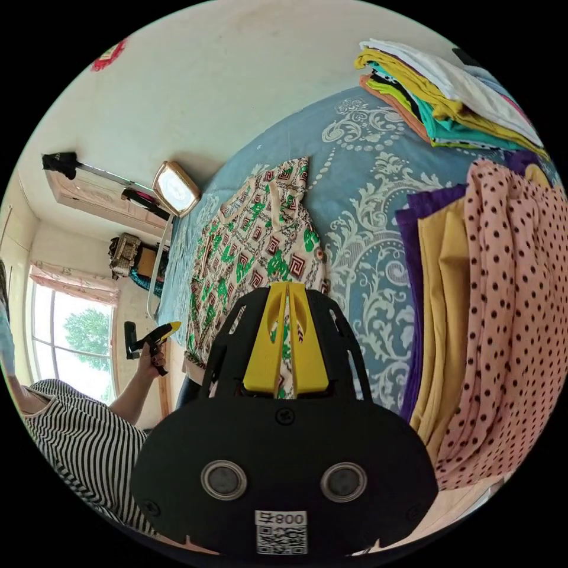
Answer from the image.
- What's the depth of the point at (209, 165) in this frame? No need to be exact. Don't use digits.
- thirty-three inches
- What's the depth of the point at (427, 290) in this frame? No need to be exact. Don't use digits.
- six inches
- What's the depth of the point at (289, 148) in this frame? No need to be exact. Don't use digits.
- eighteen inches
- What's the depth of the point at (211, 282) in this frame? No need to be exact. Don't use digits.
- twenty-two inches
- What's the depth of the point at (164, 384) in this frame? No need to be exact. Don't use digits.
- one hundred nine inches
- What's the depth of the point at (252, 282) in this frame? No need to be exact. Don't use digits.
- sixteen inches
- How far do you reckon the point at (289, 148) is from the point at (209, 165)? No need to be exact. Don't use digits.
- twenty-eight inches
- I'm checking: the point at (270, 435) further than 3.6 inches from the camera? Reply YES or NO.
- NO
